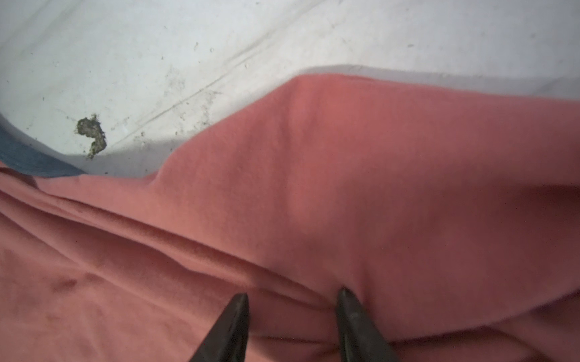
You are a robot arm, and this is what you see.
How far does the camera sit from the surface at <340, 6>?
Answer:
The surface at <340, 6> is at a depth of 10.5 cm.
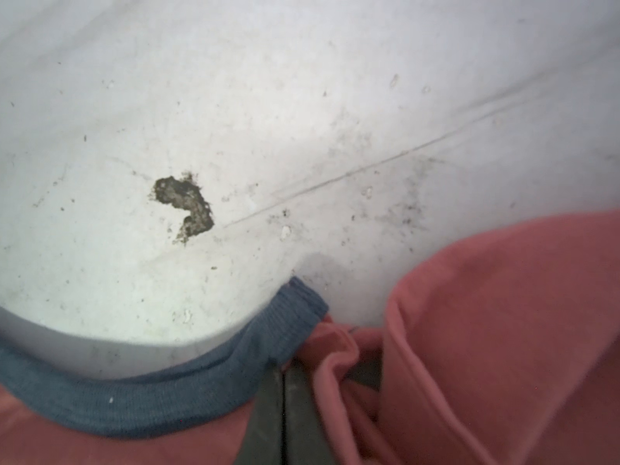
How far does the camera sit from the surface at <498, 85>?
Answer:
The surface at <498, 85> is at a depth of 9.2 cm.
